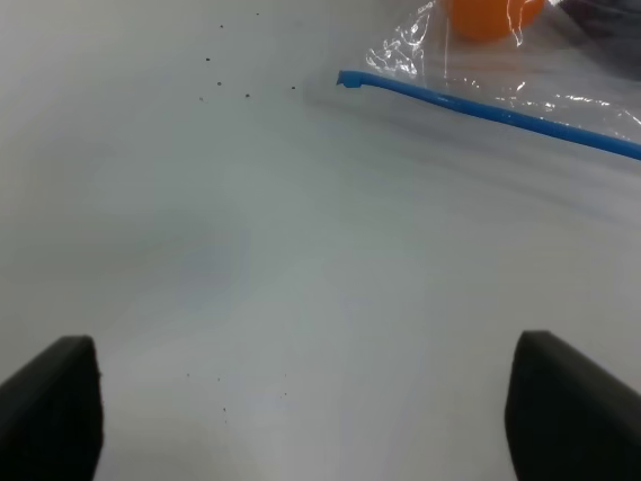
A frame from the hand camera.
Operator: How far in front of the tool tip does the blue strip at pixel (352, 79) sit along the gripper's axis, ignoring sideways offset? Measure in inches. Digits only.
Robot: 16.0
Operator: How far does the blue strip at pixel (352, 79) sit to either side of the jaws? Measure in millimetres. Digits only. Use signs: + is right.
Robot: 48
